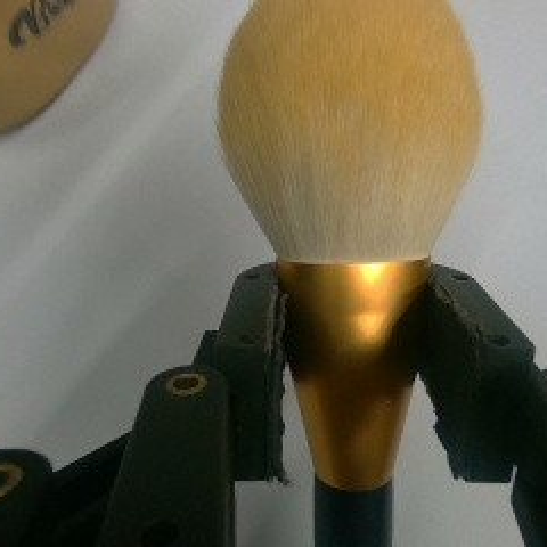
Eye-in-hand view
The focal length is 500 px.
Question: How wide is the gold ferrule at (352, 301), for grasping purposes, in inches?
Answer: 0.8 in or so.

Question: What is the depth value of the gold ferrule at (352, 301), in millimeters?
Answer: 77 mm or so.

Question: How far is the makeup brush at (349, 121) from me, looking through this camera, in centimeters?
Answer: About 6.4 cm.

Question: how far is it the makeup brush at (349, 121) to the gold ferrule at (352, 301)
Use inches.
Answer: Somewhere around 1.1 in.

